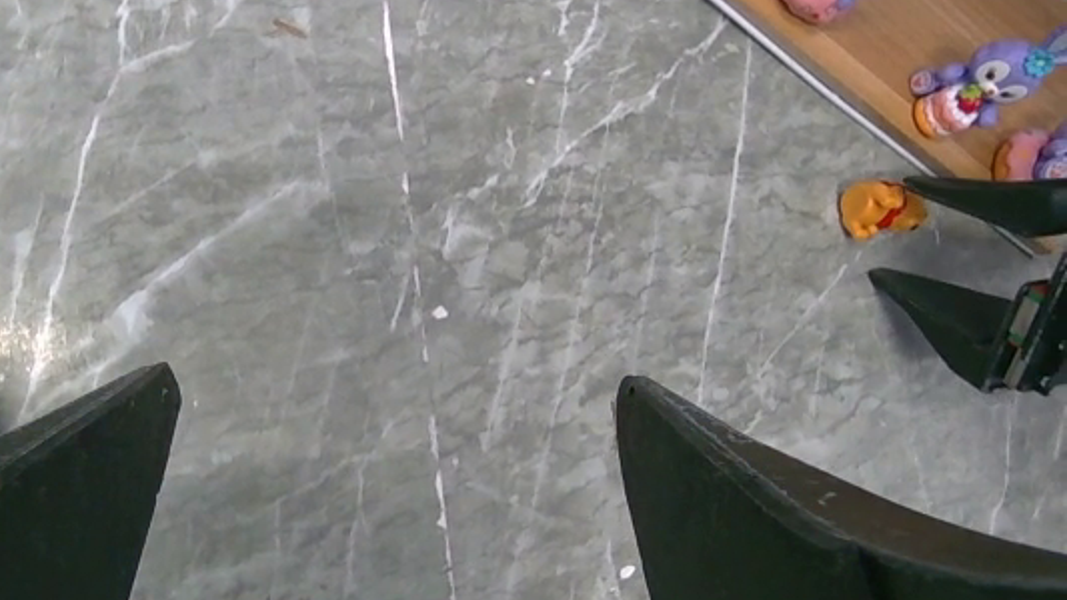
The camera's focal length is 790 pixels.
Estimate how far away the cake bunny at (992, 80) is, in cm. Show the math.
Real size: about 3.5 cm
Opposite edges: (979, 46), (1002, 104)
Apparent size = sqrt((1002 - 979)^2 + (104 - 46)^2) = 62 px
Depth = focal length * real size / apparent size = 790 * 3.5 / 62 = 44.6 cm
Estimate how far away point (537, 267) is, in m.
0.352
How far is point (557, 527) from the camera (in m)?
0.335
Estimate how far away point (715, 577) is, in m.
0.098
